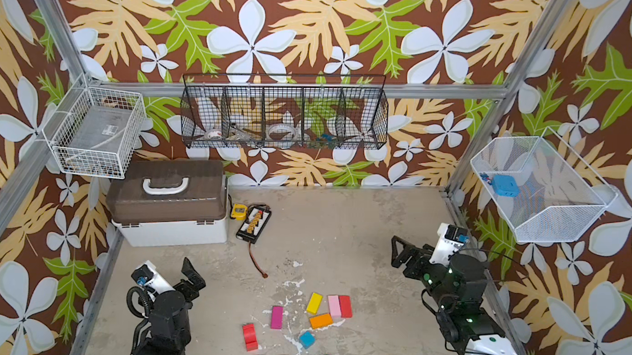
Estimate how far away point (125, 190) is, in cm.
106.8
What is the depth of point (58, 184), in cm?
83.8
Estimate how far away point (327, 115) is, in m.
0.996
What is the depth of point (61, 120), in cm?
80.7
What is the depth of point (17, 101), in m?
0.703
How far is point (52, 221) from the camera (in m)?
0.823
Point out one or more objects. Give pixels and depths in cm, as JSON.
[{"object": "yellow wood block", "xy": [314, 302], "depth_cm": 93.9}, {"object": "white box brown lid", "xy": [180, 202], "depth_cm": 90.3}, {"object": "red wire", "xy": [265, 275], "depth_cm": 100.0}, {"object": "red arch block", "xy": [250, 339], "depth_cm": 87.8}, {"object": "black charger board", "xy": [251, 230], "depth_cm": 108.5}, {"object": "black wire basket", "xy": [285, 111], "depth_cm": 102.1}]
